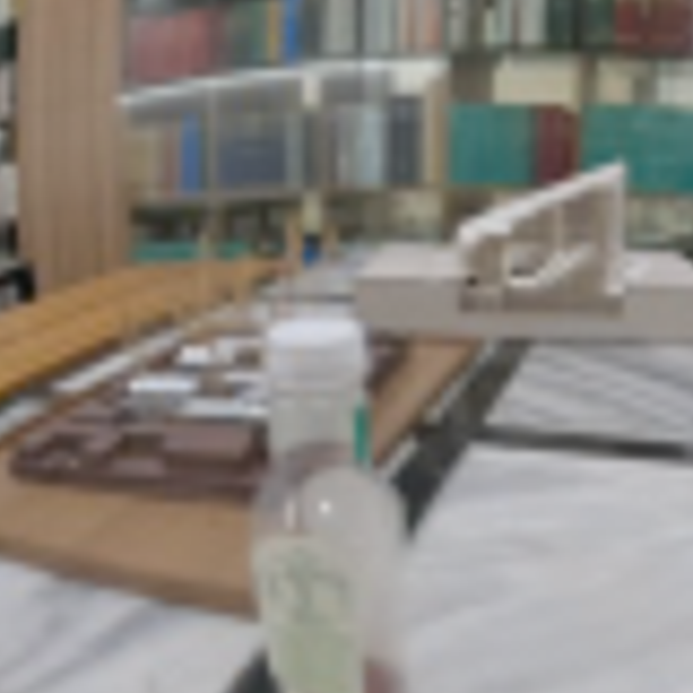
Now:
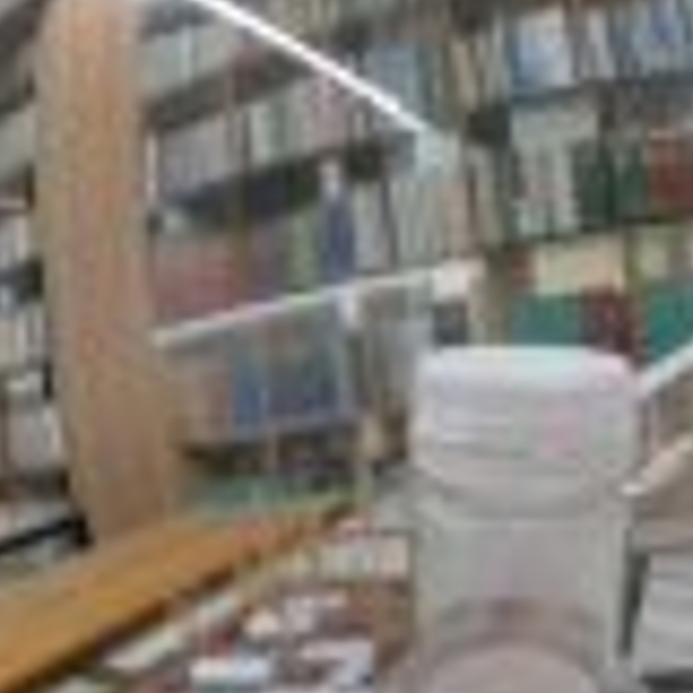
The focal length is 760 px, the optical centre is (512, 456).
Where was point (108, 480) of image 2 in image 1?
[56, 235]
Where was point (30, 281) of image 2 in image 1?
[4, 44]
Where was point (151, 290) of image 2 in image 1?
[121, 57]
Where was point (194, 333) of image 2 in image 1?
[158, 99]
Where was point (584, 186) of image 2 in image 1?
[554, 9]
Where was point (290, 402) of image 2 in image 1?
[238, 173]
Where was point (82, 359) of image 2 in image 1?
[45, 119]
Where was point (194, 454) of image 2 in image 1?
[140, 216]
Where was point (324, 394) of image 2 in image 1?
[273, 168]
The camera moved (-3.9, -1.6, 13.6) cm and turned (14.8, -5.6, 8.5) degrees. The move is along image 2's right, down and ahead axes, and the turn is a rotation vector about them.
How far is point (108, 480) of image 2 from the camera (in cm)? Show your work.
In image 1: (56, 235)
Lens distortion: too large to triangulate
Estimated depth ≈ 294.9 cm
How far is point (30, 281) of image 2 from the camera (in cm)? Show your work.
In image 1: (4, 44)
Lens distortion: too large to triangulate
Estimated depth ≈ 290.6 cm
